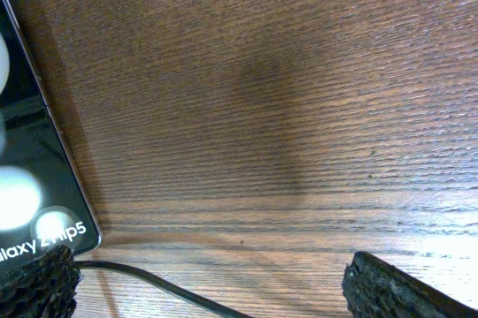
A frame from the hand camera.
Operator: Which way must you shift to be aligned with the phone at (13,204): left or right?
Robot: left
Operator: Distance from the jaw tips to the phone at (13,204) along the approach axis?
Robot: 55 mm
